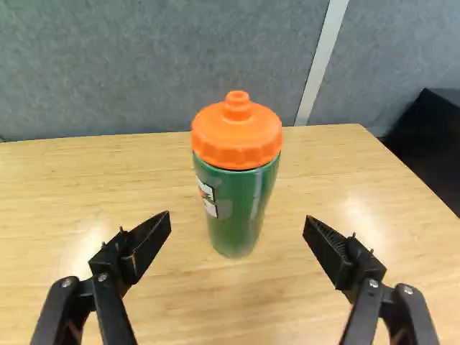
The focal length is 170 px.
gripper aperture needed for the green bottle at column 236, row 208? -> 6.1 centimeters.
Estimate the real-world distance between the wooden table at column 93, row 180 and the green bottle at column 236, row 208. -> 34.8 centimeters.
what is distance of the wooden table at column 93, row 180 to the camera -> 33.8 centimeters.
